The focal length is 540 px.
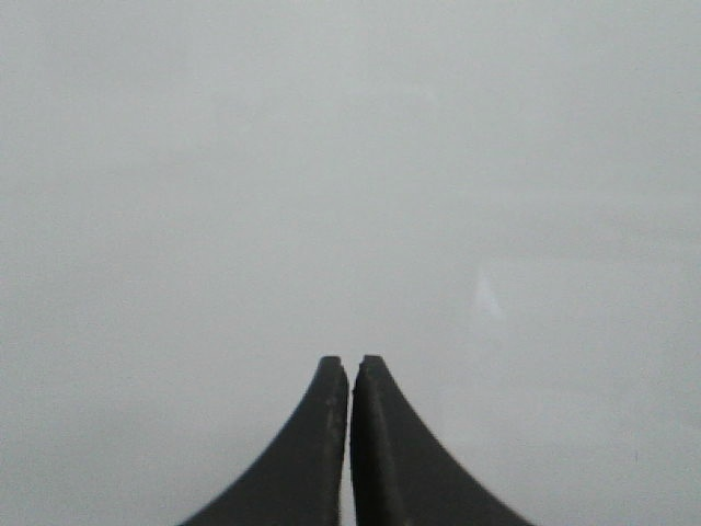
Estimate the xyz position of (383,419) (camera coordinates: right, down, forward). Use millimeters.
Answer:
(5, 28, 86)

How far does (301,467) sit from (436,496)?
0.059 feet

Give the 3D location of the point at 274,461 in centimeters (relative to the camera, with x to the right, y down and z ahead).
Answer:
(-1.1, 3.0, 7.4)

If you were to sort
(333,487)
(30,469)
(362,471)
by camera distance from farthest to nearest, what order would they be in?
(30,469) > (362,471) > (333,487)

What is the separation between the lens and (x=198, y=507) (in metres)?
0.227

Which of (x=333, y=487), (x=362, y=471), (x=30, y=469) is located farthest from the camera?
(x=30, y=469)

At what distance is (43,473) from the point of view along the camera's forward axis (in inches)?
8.85

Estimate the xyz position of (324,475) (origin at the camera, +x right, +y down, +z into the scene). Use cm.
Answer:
(-0.3, 3.1, 7.1)

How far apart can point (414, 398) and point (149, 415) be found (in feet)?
0.363

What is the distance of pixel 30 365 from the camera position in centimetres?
22.4

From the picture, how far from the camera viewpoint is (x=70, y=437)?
225 mm

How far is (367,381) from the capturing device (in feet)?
0.326

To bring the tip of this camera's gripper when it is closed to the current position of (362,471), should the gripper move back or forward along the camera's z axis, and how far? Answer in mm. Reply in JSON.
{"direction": "back", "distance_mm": 25}

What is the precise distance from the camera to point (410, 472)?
0.239 ft

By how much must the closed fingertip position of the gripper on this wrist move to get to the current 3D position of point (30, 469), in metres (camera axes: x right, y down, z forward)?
(-0.132, 0.061, 0.108)

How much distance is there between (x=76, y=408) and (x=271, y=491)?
0.192 metres

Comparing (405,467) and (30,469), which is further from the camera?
(30,469)

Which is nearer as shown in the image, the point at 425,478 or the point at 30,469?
the point at 425,478

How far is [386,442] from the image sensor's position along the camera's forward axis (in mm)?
80

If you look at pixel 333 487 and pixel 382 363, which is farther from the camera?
pixel 382 363

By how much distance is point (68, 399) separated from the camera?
0.225 meters

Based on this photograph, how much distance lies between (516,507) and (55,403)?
19.6 centimetres

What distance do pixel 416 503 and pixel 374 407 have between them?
0.026 m

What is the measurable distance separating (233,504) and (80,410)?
19.2cm

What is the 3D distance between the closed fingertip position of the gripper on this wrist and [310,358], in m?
0.112

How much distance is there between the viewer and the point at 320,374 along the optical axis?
0.329 feet
